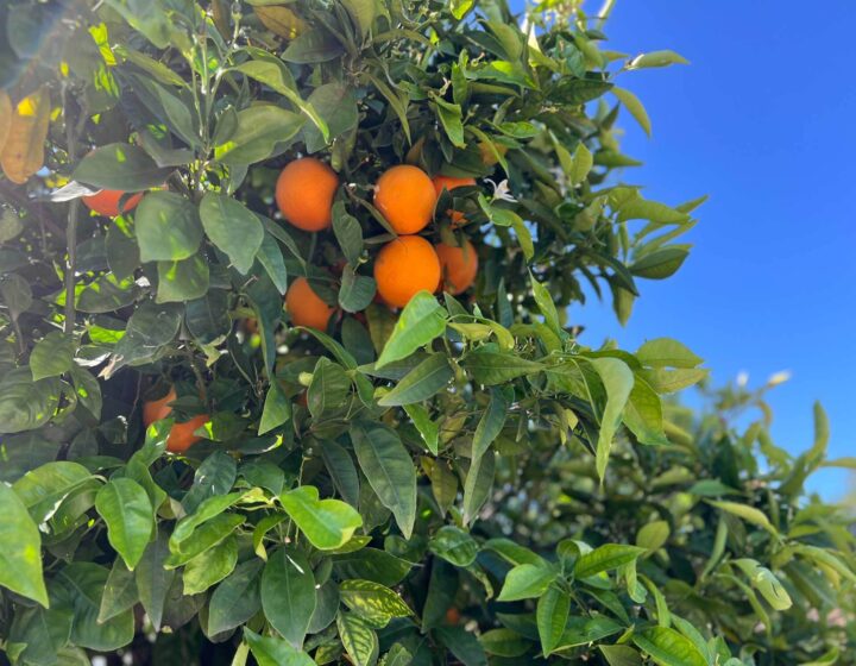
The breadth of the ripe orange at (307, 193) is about 8 cm.
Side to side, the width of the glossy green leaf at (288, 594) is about 5 cm.
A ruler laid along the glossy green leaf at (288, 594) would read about 8 cm.
